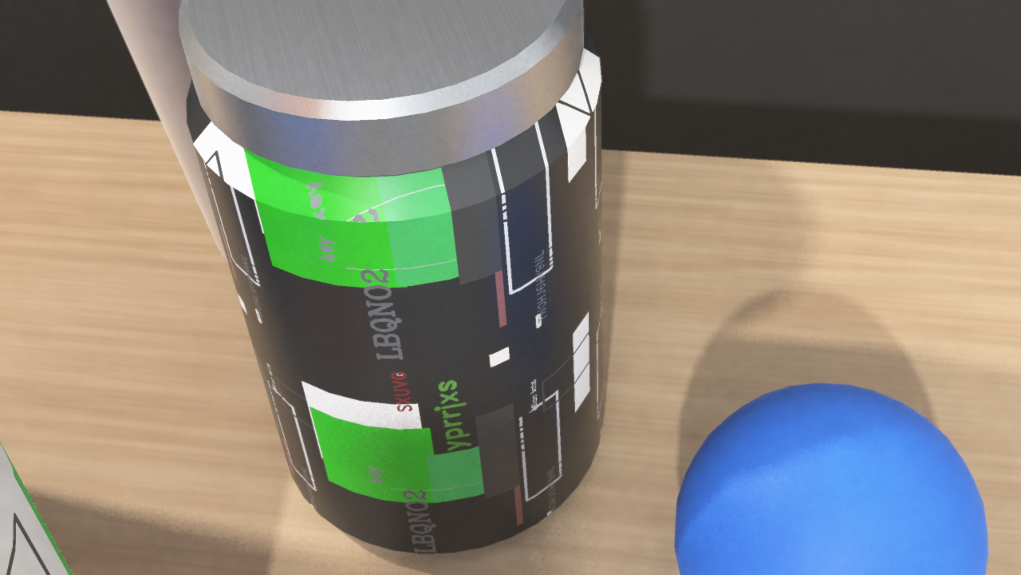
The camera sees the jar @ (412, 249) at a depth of 211 mm.
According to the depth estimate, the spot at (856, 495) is 221 mm from the camera.
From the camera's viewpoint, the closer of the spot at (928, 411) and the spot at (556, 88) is the spot at (556, 88).
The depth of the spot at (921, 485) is 224 mm.
